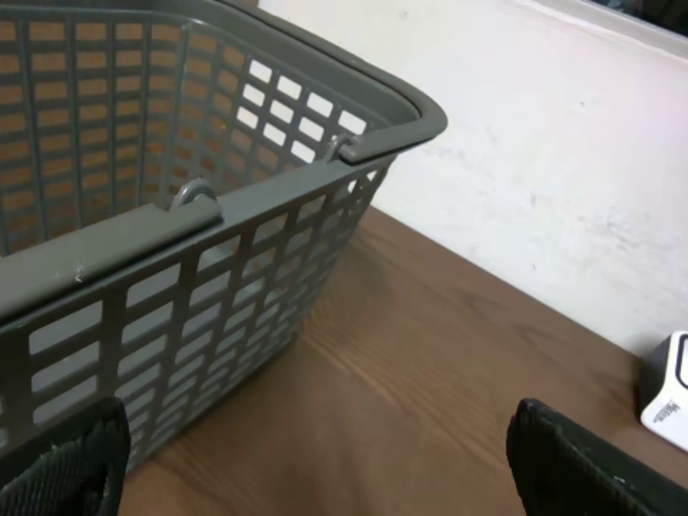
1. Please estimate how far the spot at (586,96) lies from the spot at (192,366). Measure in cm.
58.3 cm.
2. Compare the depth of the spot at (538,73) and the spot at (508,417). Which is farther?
The spot at (538,73).
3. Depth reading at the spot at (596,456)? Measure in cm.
7.1 cm.
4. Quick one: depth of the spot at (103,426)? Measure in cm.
8.5 cm.
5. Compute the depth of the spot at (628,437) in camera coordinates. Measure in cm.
54.8 cm.
